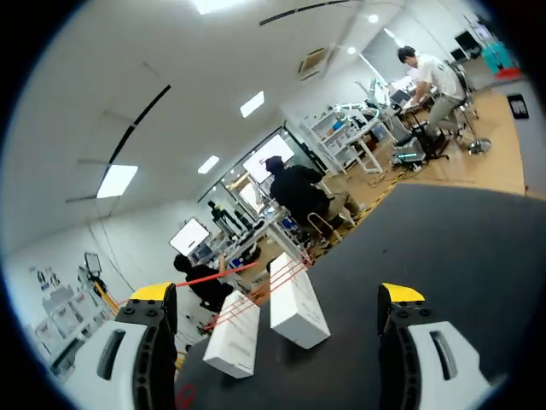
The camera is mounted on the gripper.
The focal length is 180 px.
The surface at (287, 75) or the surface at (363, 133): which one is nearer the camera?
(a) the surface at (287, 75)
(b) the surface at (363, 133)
(b)
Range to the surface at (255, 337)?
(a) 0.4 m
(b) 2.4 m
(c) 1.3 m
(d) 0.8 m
(a)
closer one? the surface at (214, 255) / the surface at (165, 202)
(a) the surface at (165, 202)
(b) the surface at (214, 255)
(b)
